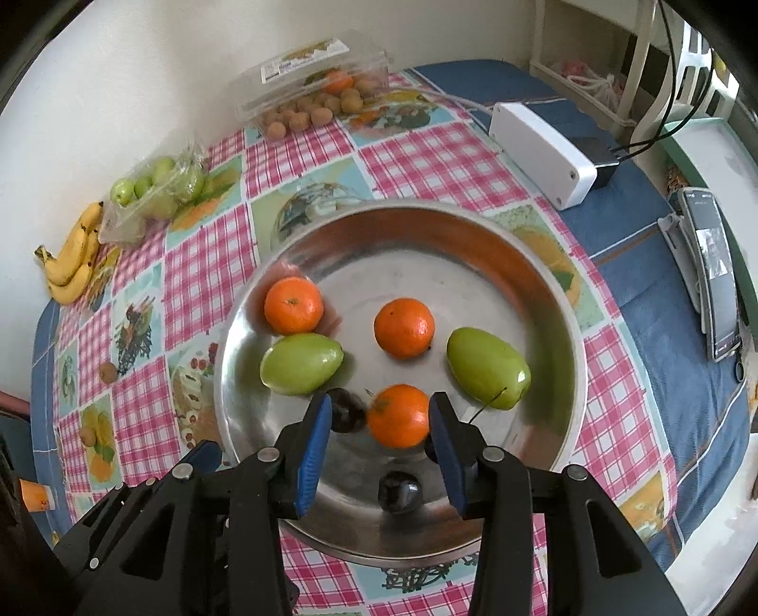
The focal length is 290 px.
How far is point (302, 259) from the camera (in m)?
0.200
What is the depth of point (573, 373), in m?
0.135
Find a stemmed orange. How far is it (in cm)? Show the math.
Pixel: (399, 416)
Opposite edges: (397, 384), (398, 449)
Size in the image = √((398 − 397)² + (449 − 384)²) = 65 px
Physical size ≈ 3.5 cm
Depth = focal length × physical size / size in the image = 290 × 3.5 / 65 = 15.6 cm
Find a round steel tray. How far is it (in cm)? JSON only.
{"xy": [545, 294], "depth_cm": 15.4}
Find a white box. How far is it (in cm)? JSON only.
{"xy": [540, 147], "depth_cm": 18.1}
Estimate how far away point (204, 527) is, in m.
0.052
